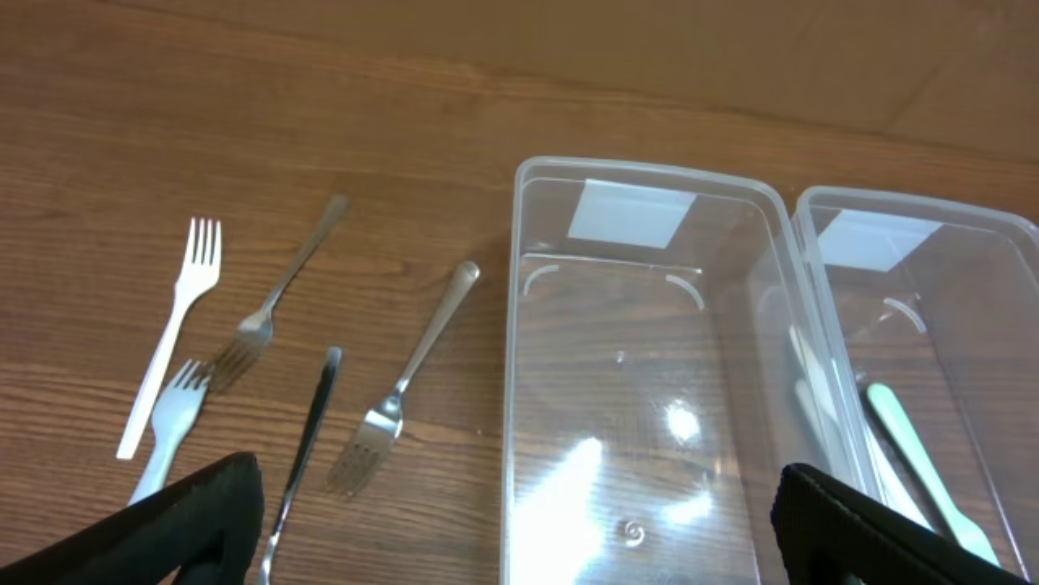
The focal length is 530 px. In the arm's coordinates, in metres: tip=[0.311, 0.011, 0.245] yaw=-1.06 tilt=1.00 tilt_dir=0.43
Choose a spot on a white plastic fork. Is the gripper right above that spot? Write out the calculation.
White plastic fork: pixel (200, 270)
Spot straight below the gripper: (460, 569)
Gap right in the image ≈ -0.204 m
Gap up in the image ≈ 0.190 m
Image right, in the arm's axes = (cos(yaw), sin(yaw)) = (cos(-1.06), sin(-1.06)) = (0.489, -0.872)
Image up, in the arm's axes = (-sin(yaw), cos(yaw)) = (0.872, 0.489)
Move = gap right × image right + gap up × image up = -0.204 × (0.489, -0.872) + 0.190 × (0.872, 0.489) = (0.066, 0.271) m
Target = tip + move = (0.311, 0.011) + (0.066, 0.271) = (0.377, 0.282) m
Distance to move = √(0.066² + 0.271²) = 0.279 m
Lined up (within 0.02 m)? 0.279 ≥ 0.02, so no
